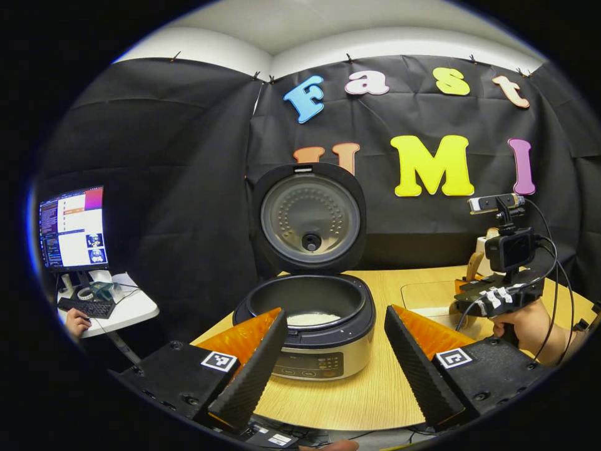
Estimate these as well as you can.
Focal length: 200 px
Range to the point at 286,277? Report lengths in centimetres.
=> about 37.2 centimetres
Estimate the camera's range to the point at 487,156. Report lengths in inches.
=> about 18.2 inches
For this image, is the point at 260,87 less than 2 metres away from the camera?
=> yes
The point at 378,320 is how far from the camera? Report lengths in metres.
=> about 0.384 metres
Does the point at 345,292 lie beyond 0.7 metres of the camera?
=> no
